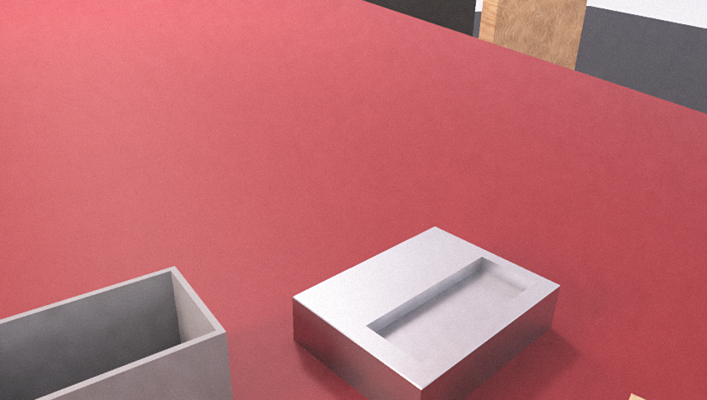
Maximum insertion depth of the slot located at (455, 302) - 8 mm
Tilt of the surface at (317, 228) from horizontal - 0 deg
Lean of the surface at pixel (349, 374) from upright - 0 deg
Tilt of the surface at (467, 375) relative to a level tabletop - 90 deg
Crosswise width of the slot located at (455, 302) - 34 mm
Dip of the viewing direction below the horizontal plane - 26 deg
